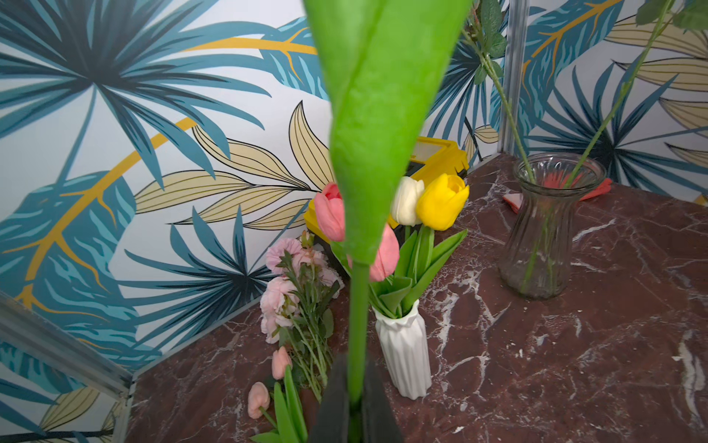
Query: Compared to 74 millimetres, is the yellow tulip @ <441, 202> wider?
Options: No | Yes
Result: No
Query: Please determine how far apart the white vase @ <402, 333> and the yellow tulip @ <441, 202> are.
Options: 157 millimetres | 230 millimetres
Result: 157 millimetres
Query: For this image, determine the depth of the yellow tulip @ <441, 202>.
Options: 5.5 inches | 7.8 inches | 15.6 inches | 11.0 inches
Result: 7.8 inches
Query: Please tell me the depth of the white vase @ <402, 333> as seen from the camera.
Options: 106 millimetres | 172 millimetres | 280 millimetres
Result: 280 millimetres
